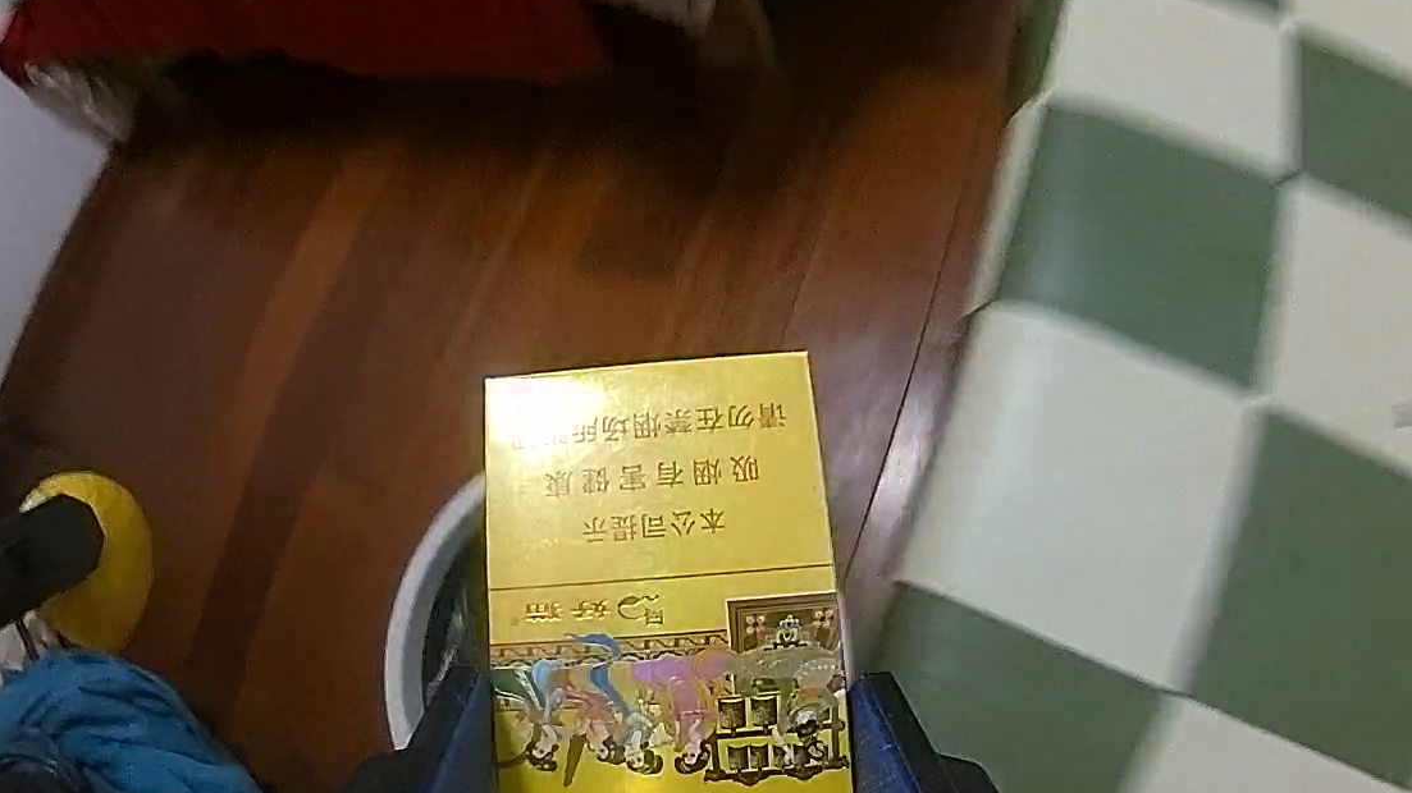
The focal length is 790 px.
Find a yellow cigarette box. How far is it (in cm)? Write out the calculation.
Location: (667, 640)
Edge pixels: (491, 683), (845, 657)
Size in the image = √((845 - 491)² + (683 - 657)²) = 355 px
Real size ≈ 5.3 cm
Depth = focal length · real size / size in the image = 790 · 5.3 / 355 = 11.8 cm
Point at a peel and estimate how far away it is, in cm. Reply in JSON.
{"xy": [106, 563], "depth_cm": 14.5}
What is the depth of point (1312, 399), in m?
0.15
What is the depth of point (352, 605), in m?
0.77
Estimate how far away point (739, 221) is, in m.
0.73
